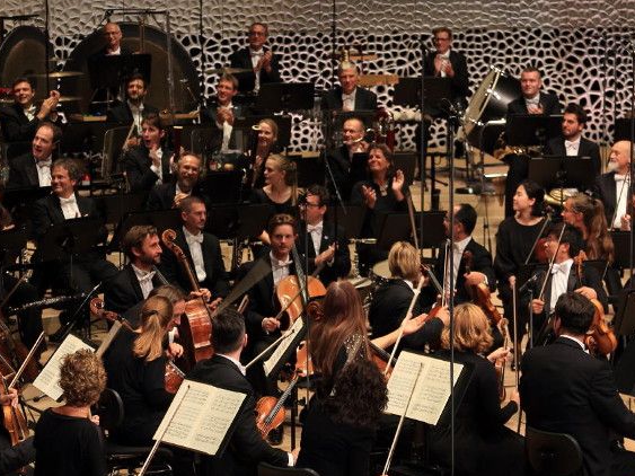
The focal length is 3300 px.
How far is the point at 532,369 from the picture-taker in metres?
14.3

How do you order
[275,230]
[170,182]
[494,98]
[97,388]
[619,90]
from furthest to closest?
[619,90] > [494,98] > [170,182] > [275,230] > [97,388]

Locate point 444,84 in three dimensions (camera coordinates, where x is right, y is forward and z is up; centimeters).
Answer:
(108, 2795, 130)

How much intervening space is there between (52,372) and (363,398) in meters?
2.00

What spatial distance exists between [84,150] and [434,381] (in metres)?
12.5

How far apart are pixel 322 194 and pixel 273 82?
834 cm

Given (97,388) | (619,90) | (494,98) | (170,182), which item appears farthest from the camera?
(619,90)

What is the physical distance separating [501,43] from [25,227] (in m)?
16.3

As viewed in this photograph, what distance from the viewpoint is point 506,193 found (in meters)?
25.7

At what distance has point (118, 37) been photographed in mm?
29288

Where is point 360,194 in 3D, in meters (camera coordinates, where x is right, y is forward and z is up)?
(0.30, 22.78, 0.30)

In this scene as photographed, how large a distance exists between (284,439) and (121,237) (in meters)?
2.96

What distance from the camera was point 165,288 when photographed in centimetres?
1685

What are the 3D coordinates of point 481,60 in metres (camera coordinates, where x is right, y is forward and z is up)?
(1.80, 36.30, 1.95)

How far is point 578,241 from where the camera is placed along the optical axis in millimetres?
19458

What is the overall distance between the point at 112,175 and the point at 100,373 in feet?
41.8

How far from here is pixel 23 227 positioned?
2073 centimetres

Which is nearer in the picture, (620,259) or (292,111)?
(620,259)

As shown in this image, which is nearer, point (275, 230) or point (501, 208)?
point (275, 230)

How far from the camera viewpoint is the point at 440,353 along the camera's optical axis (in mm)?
15215

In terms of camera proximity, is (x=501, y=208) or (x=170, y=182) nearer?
(x=170, y=182)

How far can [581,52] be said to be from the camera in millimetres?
36714

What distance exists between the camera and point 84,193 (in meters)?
28.3
